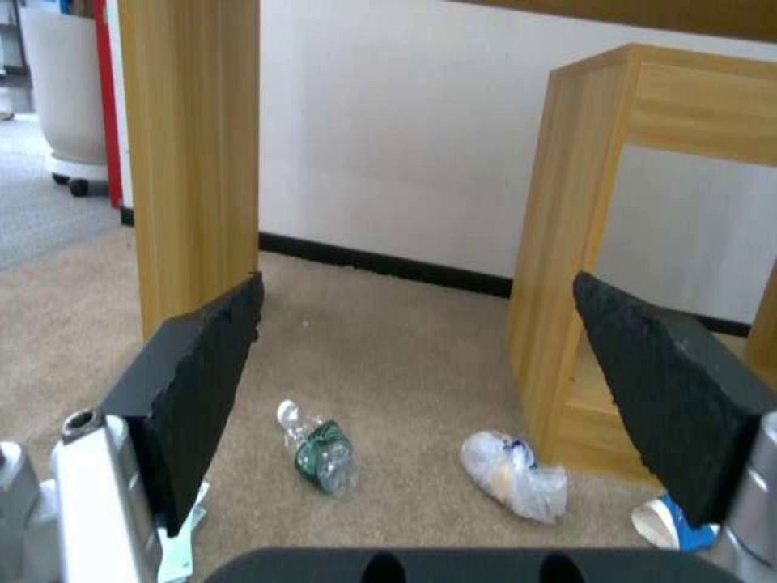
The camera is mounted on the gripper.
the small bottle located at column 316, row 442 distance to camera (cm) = 54
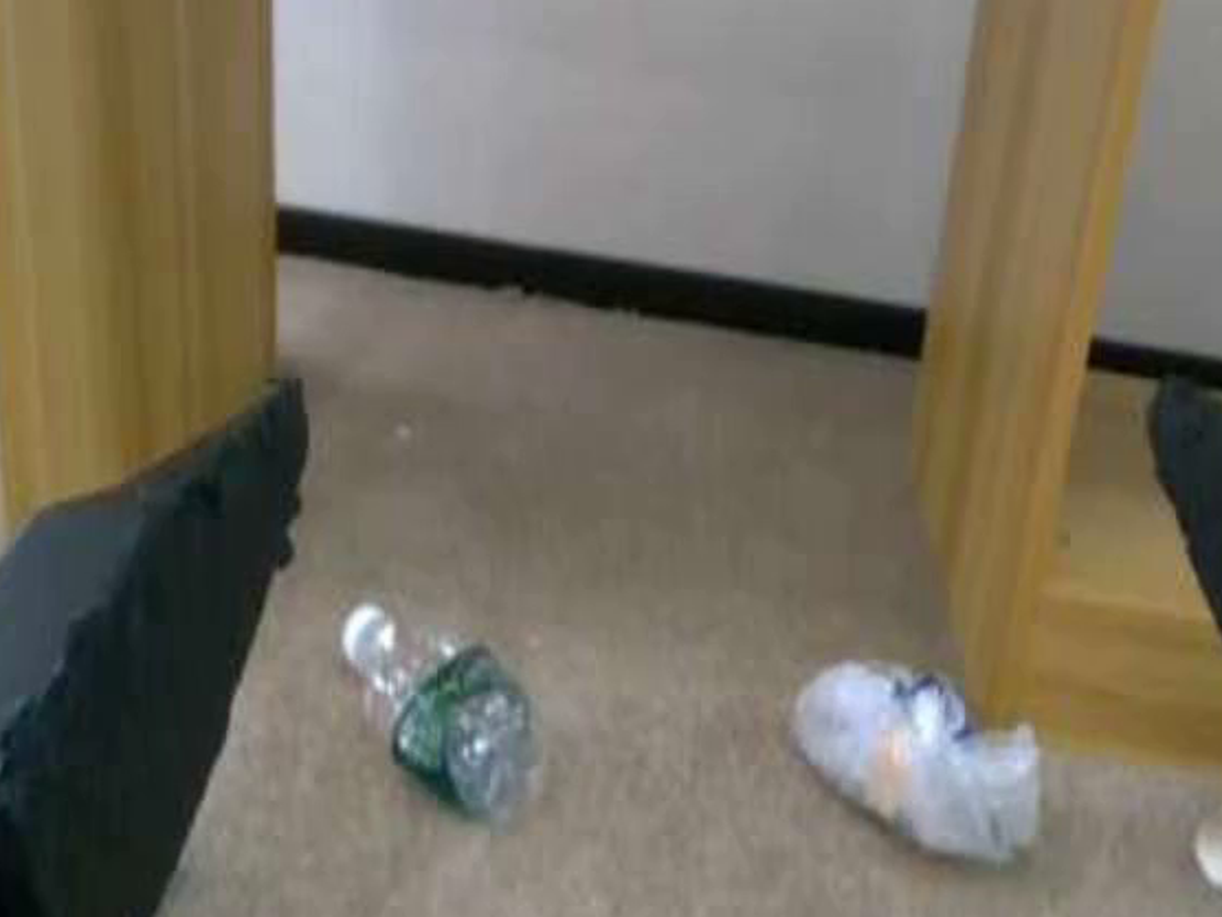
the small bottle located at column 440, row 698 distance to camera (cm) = 61
